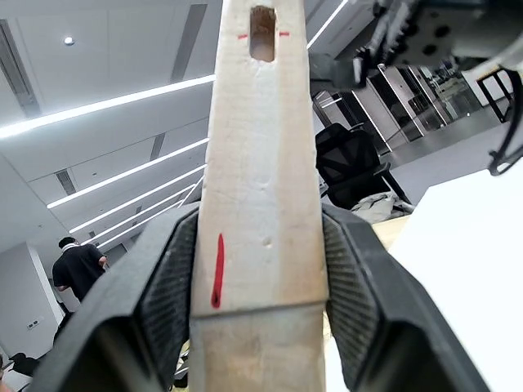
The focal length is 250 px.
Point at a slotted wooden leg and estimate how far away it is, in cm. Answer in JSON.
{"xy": [258, 298], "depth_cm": 6.9}
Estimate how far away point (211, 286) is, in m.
0.07
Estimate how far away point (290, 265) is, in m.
0.07
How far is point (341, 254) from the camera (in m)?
0.07
